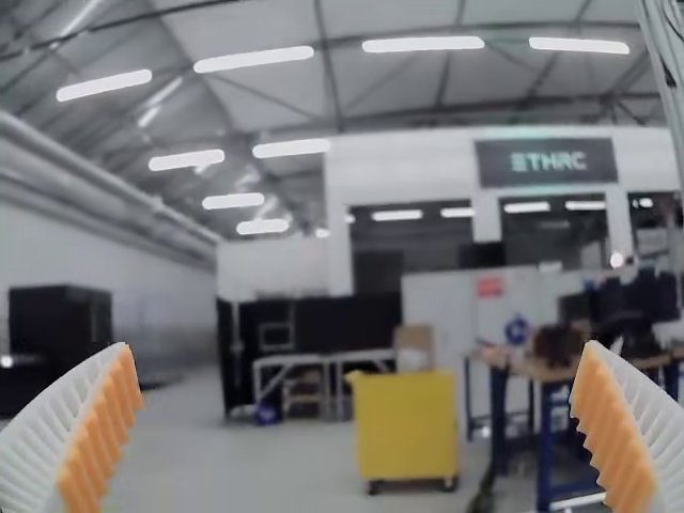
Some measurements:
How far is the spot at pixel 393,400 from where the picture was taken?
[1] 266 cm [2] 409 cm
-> [2] 409 cm
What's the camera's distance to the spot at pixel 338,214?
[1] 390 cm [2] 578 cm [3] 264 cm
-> [2] 578 cm
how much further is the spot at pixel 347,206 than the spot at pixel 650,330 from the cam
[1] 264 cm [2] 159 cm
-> [1] 264 cm
